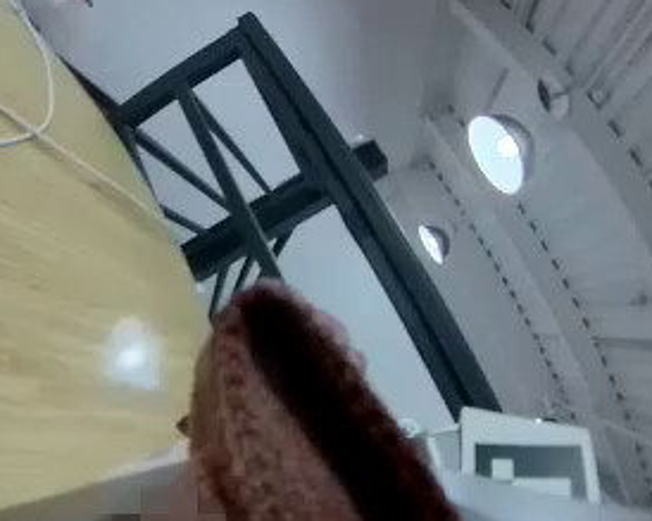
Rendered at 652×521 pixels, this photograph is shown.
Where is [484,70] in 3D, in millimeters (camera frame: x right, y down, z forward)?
(1492, -1771, 3068)

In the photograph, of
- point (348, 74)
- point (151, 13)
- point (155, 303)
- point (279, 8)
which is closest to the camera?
point (155, 303)

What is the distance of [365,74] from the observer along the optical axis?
2.993 m

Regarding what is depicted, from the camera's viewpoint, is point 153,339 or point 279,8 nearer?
point 153,339

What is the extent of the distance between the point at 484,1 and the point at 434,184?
2327mm

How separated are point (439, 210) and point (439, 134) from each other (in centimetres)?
92.8

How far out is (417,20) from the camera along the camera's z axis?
2.634 metres

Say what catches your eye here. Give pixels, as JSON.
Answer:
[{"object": "cloth", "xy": [296, 450]}]

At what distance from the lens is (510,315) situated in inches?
164.92

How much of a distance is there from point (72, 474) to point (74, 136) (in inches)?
10.98

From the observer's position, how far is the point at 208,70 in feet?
2.343

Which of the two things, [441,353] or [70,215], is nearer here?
[70,215]

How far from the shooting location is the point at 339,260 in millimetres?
3831

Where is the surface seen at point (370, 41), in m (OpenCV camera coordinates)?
(0.376, -1.747, 2.659)

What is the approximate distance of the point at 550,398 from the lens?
4045mm

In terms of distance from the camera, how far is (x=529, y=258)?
146.42 inches

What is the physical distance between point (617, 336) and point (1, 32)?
4378mm

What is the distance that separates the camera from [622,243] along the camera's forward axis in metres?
2.554
